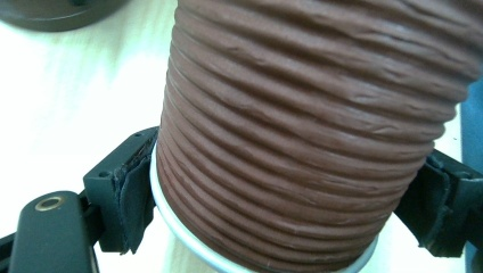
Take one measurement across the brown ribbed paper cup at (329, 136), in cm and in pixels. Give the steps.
True span ≈ 6.6 cm
Edges: (160, 136), (439, 136)
Apparent span = 439 - 160 = 279 px
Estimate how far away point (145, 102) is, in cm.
15.1
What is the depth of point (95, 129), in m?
0.144
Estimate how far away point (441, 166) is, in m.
0.070
